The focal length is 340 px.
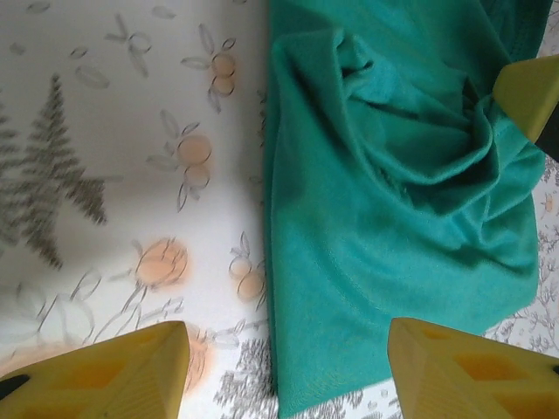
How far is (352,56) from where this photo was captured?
122mm

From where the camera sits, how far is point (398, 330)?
0.086 m

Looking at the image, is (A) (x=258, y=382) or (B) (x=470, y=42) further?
(B) (x=470, y=42)

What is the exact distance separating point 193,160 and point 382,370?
0.438 ft

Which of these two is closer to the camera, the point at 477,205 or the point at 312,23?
the point at 312,23

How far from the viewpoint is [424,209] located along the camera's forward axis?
0.482ft

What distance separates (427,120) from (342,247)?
77 mm

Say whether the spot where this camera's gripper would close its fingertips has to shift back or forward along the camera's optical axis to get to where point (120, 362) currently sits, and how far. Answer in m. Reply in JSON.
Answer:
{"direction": "back", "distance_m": 0.024}

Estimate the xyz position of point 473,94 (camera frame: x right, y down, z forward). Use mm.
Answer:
(107, -65, 189)

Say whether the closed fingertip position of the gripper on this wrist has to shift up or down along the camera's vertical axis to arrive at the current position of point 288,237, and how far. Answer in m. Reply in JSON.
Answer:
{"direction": "up", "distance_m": 0.024}

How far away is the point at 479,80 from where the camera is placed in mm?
200

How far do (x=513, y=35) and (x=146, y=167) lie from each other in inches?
9.57

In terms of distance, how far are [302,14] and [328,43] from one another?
0.037m

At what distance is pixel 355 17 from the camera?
0.152 metres

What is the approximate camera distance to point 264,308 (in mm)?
151

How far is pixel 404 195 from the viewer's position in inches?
5.63

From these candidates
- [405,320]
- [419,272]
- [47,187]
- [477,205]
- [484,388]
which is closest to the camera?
[484,388]

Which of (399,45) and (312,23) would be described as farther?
(399,45)

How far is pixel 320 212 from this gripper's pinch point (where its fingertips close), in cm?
4.9

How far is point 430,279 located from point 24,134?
0.175 m

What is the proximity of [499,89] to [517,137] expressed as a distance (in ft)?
0.096

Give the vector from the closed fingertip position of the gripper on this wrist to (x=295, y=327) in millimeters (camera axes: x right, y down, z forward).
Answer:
(4, 15, 48)

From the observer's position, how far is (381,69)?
138 millimetres

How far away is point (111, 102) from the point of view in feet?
0.381

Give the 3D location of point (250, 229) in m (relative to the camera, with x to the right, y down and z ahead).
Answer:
(-0.014, 0.008, 0.145)

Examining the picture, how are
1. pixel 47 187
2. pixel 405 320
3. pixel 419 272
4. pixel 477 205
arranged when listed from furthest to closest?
pixel 477 205, pixel 419 272, pixel 47 187, pixel 405 320

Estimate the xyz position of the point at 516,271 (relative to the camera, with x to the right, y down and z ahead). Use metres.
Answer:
(0.149, 0.039, 0.214)
